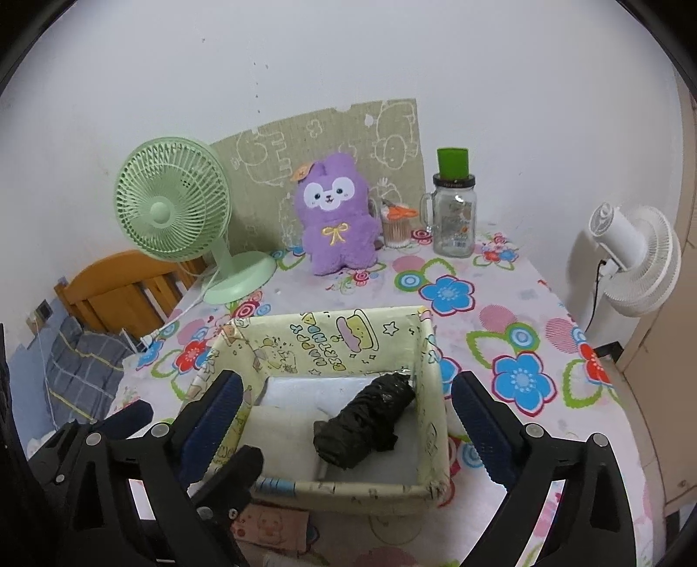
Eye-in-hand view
(1) Tell me if the box at (429, 349) is nearer to the camera than 40 centimetres.
[A] Yes
[B] No
Solution: [A] Yes
(2) what depth is the plush toy at (336, 218) at
[A] 43 centimetres
[B] 23 centimetres
Solution: [A] 43 centimetres
(3) Camera-wise, the surface at (477, 185) or the surface at (156, 168), which is closer?
[A] the surface at (477, 185)
[B] the surface at (156, 168)
Solution: [B] the surface at (156, 168)
(4) Roughly how far is the box at (429, 349) from the plush toy at (336, 218) in the actual scene?
[A] 19 centimetres
[B] 31 centimetres
[C] 52 centimetres
Solution: [B] 31 centimetres
(5) Which one's nearer, the surface at (224, 363) or the surface at (281, 201)?
[A] the surface at (224, 363)
[B] the surface at (281, 201)
Solution: [A] the surface at (224, 363)
(6) Depth reading at the surface at (343, 430)?
[A] 19 centimetres
[B] 6 centimetres
[C] 10 centimetres
[D] 34 centimetres
Solution: [A] 19 centimetres
(7) In this image, is the surface at (527, 472) over 9.7 centimetres away from the camera?
[A] Yes
[B] No
Solution: [B] No
(8) For the log: distance between the surface at (281, 201) and the surface at (156, 168)?
[A] 29 centimetres
[B] 41 centimetres
Solution: [A] 29 centimetres
